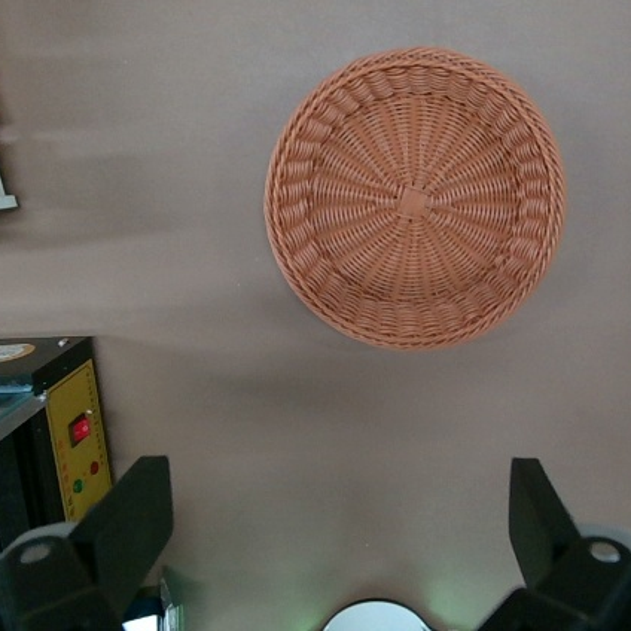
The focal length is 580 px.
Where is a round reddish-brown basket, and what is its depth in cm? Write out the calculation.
Position in the image: (415, 191)
Edges: (347, 334), (482, 64)
Apparent size = √((482 - 347)² + (334 - 64)²) = 302 px
Real size ≈ 29.1 cm
Depth = focal length · real size / apparent size = 580 · 29.1 / 302 = 55.9 cm
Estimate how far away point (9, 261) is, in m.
0.624
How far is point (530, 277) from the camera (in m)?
0.581
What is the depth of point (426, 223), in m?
0.609
